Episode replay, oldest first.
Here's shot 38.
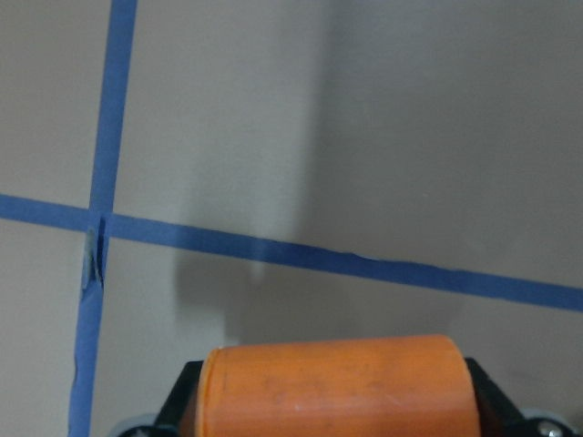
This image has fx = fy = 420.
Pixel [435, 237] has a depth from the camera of 17 centimeters.
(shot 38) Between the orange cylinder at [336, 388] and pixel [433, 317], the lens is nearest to the orange cylinder at [336, 388].
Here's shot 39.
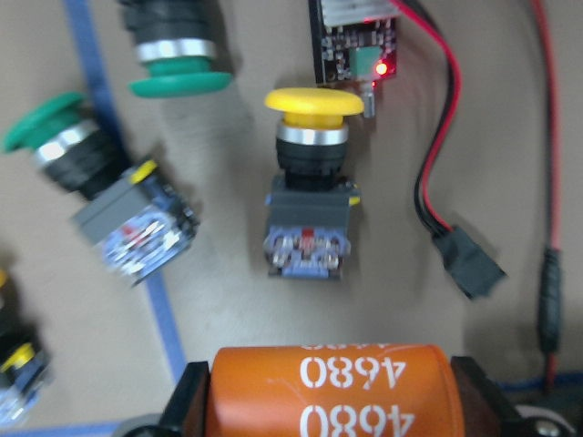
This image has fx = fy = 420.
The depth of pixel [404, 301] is 22 centimeters.
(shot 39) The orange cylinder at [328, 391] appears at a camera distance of 13 centimeters.
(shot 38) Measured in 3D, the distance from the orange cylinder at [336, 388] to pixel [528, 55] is 14 centimeters.
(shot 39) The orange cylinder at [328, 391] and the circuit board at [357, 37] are 14 centimeters apart.
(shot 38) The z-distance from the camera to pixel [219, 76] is 17 centimeters.
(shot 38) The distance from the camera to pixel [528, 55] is 16 centimeters.
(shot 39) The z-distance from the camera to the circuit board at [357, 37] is 17 centimeters.
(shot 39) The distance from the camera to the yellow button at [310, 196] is 17 centimeters.
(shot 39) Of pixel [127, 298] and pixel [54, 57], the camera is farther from pixel [127, 298].
